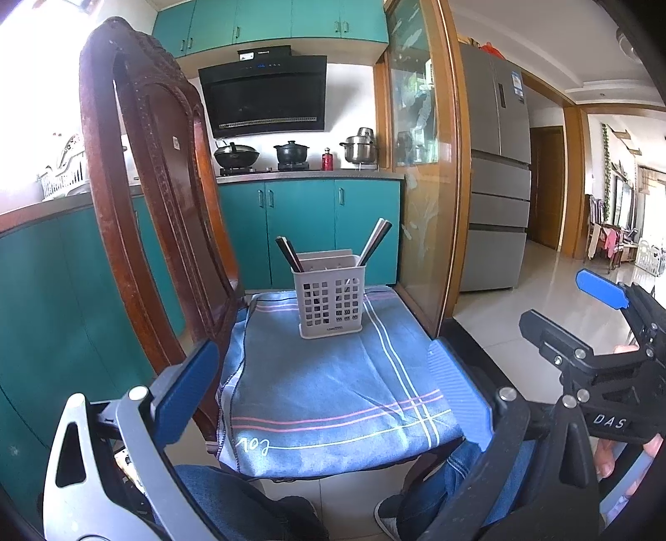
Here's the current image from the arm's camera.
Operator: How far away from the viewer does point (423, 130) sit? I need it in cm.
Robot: 117.5 cm
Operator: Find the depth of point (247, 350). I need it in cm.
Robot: 46.4 cm
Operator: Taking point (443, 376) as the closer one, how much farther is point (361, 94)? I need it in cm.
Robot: 165.5 cm
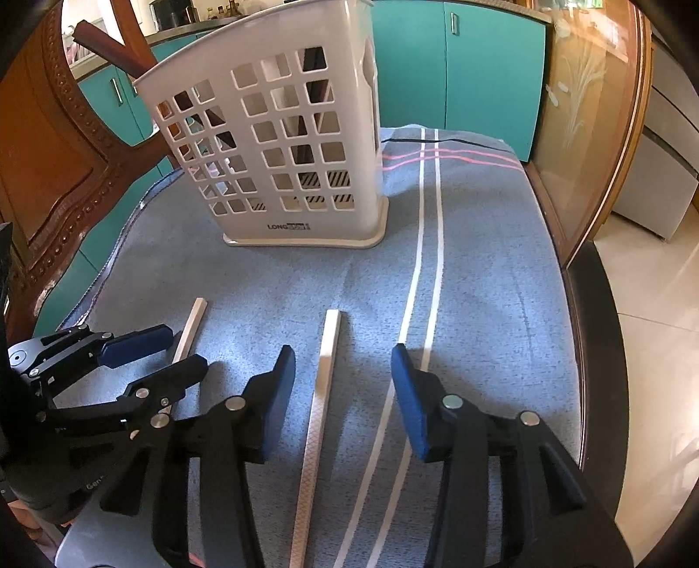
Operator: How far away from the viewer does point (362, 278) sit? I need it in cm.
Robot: 16.4 cm
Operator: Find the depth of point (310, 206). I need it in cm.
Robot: 16.8 cm
